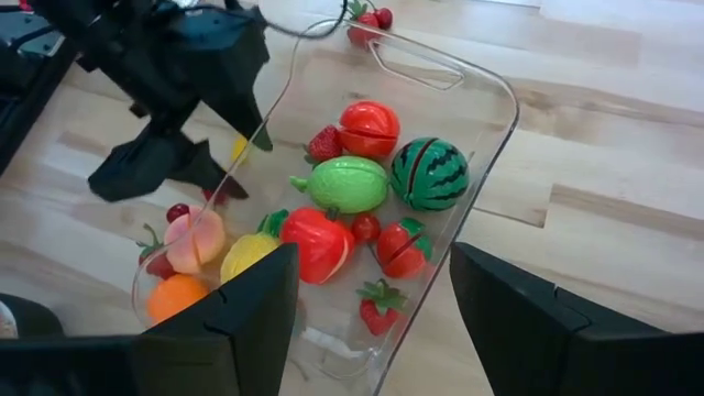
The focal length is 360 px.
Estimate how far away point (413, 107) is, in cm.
35.6
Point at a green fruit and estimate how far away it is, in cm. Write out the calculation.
Pixel: (345, 185)
Endpoints: (339, 157), (339, 211)
Apparent span = 211 - 157 = 54 px
Physical span ≈ 4.4 cm
Depth = focal length · physical span / apparent span = 360 · 4.4 / 54 = 29.3 cm
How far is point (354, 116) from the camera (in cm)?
30.7
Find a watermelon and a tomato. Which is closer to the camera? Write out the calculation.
Watermelon: at (429, 165), depth ≈ 27.3 cm
Tomato: at (370, 130), depth ≈ 30.2 cm
Compare the depths: 27.3 < 30.2
Answer: watermelon
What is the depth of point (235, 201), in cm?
35.3
